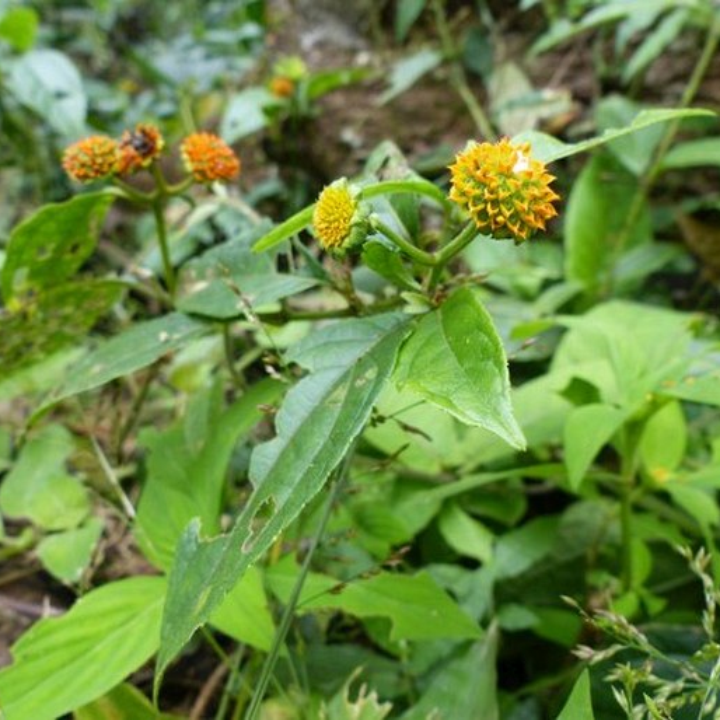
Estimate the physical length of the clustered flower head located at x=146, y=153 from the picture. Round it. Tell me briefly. Approximately 3cm.
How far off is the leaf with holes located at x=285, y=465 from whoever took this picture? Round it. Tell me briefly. Roughly 13cm from the viewpoint.
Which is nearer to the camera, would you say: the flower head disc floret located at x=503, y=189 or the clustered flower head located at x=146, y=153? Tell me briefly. The flower head disc floret is nearer.
